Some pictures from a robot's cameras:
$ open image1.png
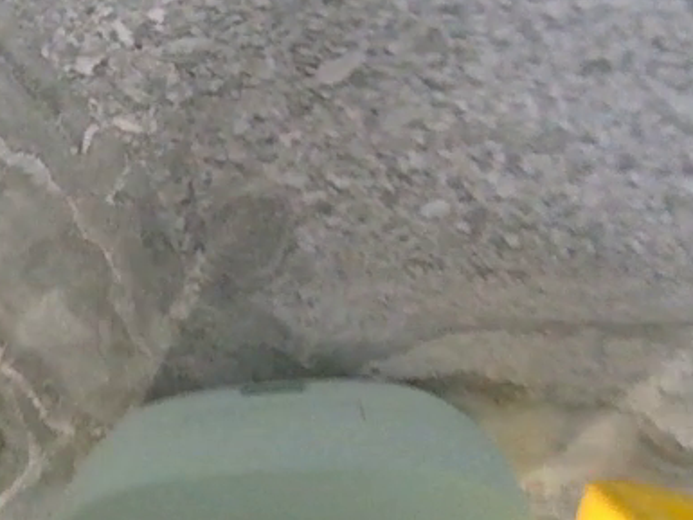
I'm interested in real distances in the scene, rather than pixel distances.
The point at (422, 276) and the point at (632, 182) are 3 cm apart.
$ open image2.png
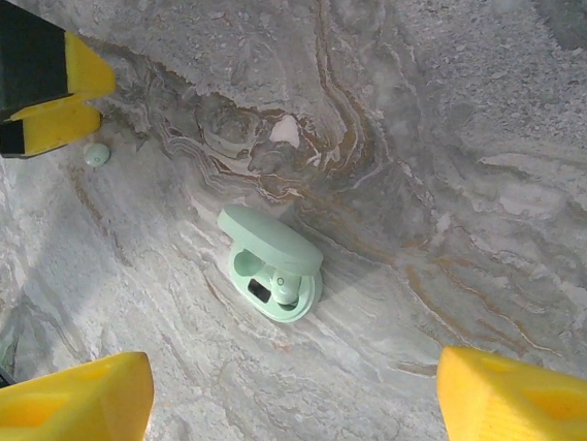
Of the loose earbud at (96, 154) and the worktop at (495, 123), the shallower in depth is the worktop.
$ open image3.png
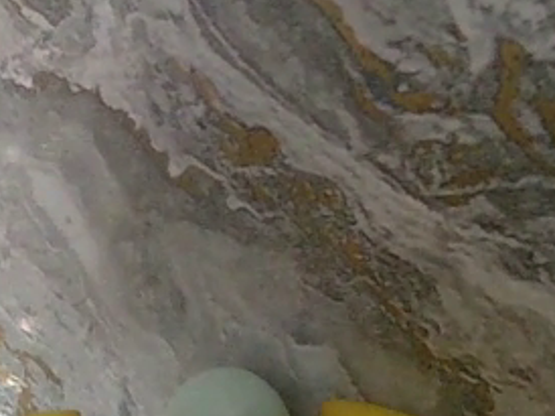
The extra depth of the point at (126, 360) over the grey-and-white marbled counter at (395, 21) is 4 cm.
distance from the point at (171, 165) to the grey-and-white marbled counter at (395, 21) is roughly 3 cm
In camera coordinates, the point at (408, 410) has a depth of 9 cm.
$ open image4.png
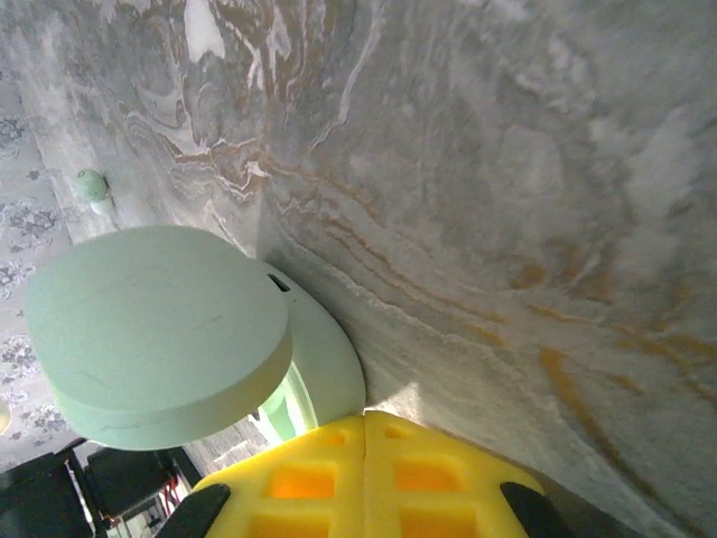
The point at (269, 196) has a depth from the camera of 10 cm.
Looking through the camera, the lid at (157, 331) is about 7 cm away.
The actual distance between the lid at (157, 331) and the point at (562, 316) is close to 6 cm.
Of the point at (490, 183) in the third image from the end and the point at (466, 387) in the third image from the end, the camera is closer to the point at (466, 387) in the third image from the end.
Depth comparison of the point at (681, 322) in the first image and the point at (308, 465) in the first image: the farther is the point at (681, 322) in the first image.
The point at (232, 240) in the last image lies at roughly 13 cm from the camera.
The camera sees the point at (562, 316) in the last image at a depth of 5 cm.
